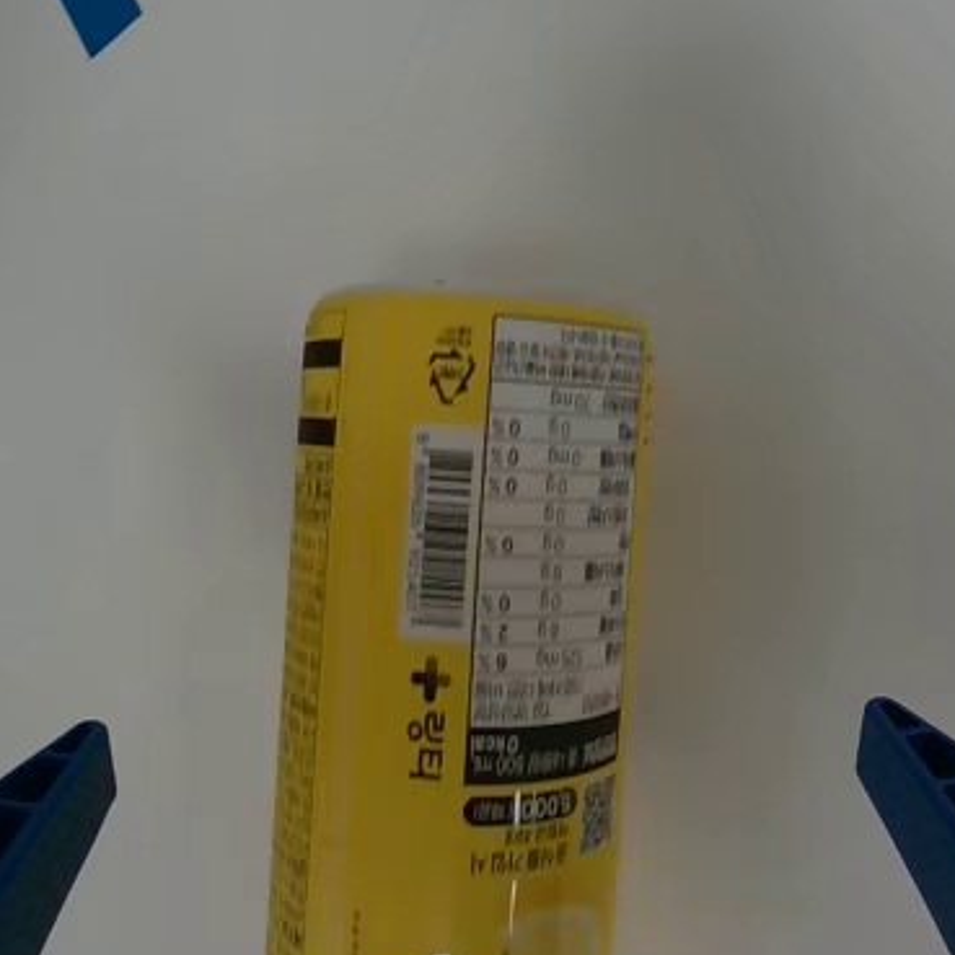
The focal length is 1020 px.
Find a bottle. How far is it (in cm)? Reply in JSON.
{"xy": [456, 808], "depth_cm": 15.8}
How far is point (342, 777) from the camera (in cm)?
16.3
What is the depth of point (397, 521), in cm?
16.0
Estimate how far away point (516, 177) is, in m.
0.222
